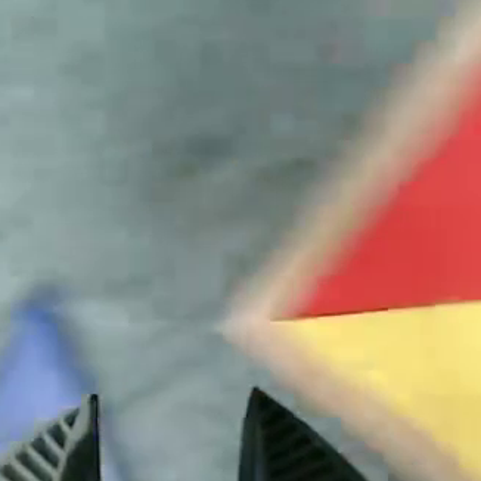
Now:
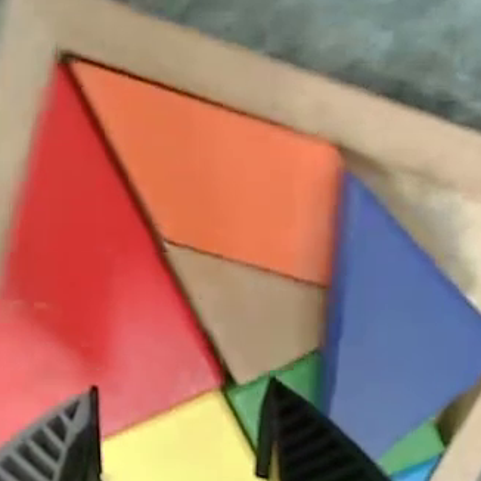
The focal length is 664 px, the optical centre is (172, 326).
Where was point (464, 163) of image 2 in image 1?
out of view
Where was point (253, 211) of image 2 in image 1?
out of view
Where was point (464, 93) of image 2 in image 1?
out of view
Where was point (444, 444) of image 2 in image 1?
out of view
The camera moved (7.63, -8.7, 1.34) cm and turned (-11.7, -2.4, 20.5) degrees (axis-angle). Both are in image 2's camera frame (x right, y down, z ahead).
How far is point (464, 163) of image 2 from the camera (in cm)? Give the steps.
In image 1: out of view, so can't triangulate
Depth ≈ 12.2 cm
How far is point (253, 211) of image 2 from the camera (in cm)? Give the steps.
In image 1: out of view, so can't triangulate
Depth ≈ 12.3 cm
